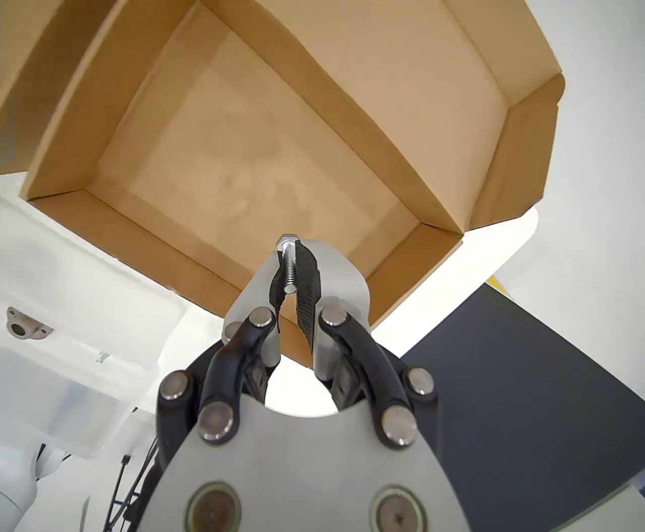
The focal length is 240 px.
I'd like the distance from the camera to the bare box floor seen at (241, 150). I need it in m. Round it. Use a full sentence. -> The bare box floor seen at (241, 150) appears at a camera distance of 0.24 m.
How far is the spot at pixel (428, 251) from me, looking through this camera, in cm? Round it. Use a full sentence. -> The camera is separated from the spot at pixel (428, 251) by 25 cm.
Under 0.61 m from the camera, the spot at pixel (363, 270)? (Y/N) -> Y
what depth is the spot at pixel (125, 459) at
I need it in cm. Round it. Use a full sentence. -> The spot at pixel (125, 459) has a depth from the camera of 155 cm.
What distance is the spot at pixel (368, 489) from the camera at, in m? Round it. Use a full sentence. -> The range from the camera to the spot at pixel (368, 489) is 0.05 m.
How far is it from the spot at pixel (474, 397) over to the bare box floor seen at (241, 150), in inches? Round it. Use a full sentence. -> Between the spot at pixel (474, 397) and the bare box floor seen at (241, 150), the distance is 38 in.
